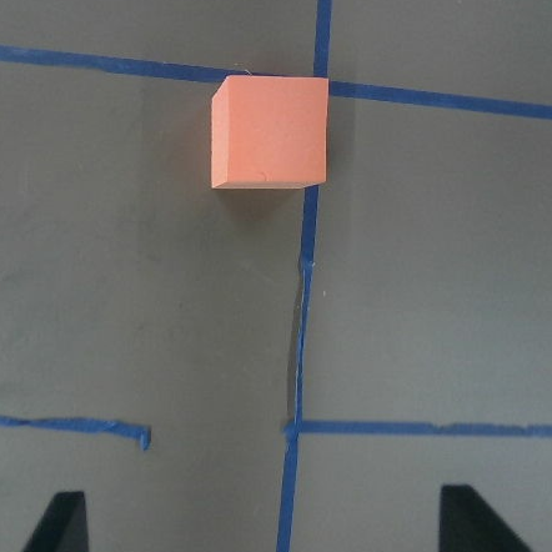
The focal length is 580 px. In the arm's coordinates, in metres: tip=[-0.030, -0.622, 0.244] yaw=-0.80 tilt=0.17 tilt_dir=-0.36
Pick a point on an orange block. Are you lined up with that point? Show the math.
Orange block: pixel (267, 119)
Where the gripper would land: (183, 365)
Error right in the picture ≈ 0.048 m
Error up in the picture ≈ 0.153 m
Picture right, in the arm's axes = (cos(yaw), sin(yaw)) = (cos(-0.80), sin(-0.80)) = (0.697, -0.717)
Picture up, in the arm's axes = (-sin(yaw), cos(yaw)) = (0.717, 0.697)
Move = error right × picture right + error up × picture up = 0.048 × (0.697, -0.717) + 0.153 × (0.717, 0.697) = (0.143, 0.072) m
Target = tip + move = (-0.030, -0.622) + (0.143, 0.072) = (0.113, -0.550) m
Length of the move = √(0.143² + 0.072²) = 0.160 m
Lined up (within 0.02 m)? 0.160 ≥ 0.02, so no
